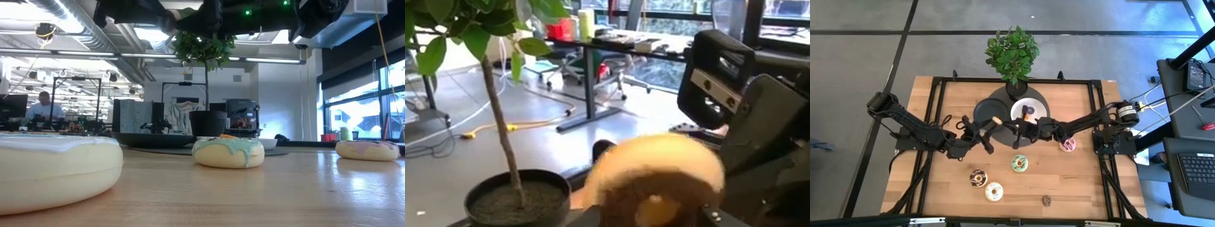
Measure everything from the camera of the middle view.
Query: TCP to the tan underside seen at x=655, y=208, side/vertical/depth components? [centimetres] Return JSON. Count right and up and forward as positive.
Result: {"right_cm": 0.1, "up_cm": 0.3, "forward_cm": 0.4}
